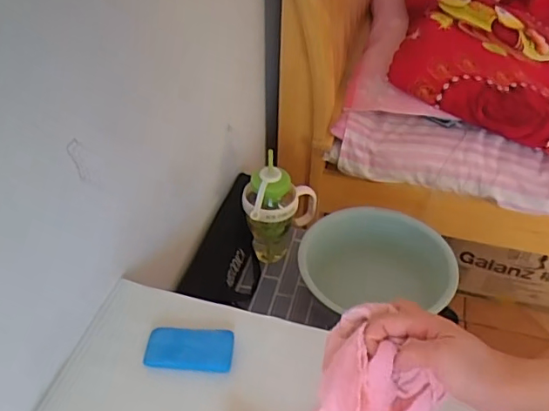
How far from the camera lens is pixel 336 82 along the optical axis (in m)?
1.23

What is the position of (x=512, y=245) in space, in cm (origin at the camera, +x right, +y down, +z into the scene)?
(58.8, 10.0, 131.5)

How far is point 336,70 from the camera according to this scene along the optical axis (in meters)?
1.23

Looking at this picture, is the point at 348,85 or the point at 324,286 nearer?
the point at 324,286

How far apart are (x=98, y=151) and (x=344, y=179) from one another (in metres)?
0.57

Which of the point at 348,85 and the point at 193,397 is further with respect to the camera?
the point at 348,85

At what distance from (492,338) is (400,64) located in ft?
2.69

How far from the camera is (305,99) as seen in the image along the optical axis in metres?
1.18

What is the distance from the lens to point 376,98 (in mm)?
1288

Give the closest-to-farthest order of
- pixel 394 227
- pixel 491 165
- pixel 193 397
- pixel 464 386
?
pixel 464 386 < pixel 193 397 < pixel 394 227 < pixel 491 165

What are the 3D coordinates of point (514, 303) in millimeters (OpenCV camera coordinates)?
(692, 282, 1534)

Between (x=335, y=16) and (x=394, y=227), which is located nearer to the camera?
(x=394, y=227)

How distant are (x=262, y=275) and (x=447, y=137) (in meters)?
0.58

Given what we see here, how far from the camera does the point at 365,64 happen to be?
4.258 feet

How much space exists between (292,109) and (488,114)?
453 millimetres

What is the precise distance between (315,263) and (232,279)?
0.526 ft

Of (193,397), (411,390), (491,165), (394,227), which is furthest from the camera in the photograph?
(491,165)

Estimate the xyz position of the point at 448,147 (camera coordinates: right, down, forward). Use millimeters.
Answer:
(413, -138, 1265)

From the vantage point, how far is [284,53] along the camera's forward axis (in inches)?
43.77

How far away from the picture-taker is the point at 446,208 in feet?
4.21

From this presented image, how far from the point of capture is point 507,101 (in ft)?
4.11

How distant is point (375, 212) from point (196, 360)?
529mm

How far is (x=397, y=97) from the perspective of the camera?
51.22 inches
